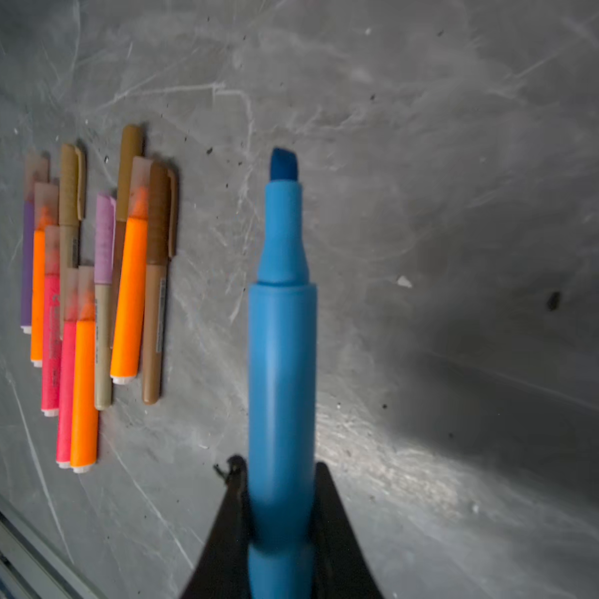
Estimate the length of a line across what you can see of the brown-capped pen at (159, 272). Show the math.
Physical span ≈ 13.5 cm
Edge pixels: (153, 403), (164, 166)
Span in the image = √((164 − 153)² + (403 − 166)²) = 237 px
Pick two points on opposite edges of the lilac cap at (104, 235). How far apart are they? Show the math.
Physical span ≈ 5.7 cm
Edge pixels: (103, 284), (106, 194)
Span in the image = √((106 − 103)² + (284 − 194)²) = 90 px
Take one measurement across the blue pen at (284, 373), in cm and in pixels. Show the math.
Physical span ≈ 1.4 cm
Edge pixels: (249, 373), (315, 374)
Span in the image = √((315 − 249)² + (374 − 373)²) = 66 px
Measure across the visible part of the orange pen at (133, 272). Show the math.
Physical span ≈ 13.3 cm
Edge pixels: (122, 384), (146, 158)
Span in the image = √((146 − 122)² + (384 − 158)²) = 227 px
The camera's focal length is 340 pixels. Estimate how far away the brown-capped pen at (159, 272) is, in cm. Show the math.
Distance = focal length × physical span / span in the image = 340 × 13.5 / 237 = 19.4 cm
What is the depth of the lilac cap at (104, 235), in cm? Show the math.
Distance = focal length × physical span / span in the image = 340 × 5.7 / 90 = 21.5 cm
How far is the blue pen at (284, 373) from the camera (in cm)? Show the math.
Distance = focal length × physical span / span in the image = 340 × 1.4 / 66 = 7.2 cm
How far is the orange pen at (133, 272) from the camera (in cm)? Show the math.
Distance = focal length × physical span / span in the image = 340 × 13.3 / 227 = 19.9 cm
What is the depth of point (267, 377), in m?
0.068
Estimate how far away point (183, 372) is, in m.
0.202
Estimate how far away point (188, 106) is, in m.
0.205
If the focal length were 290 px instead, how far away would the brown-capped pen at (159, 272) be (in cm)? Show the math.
Distance = focal length × physical span / span in the image = 290 × 13.5 / 237 = 16.5 cm
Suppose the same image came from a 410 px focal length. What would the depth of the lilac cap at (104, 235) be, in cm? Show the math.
Distance = focal length × physical span / span in the image = 410 × 5.7 / 90 = 26.0 cm
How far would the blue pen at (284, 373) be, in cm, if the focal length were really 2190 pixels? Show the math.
Distance = focal length × physical span / span in the image = 2190 × 1.4 / 66 = 46.5 cm
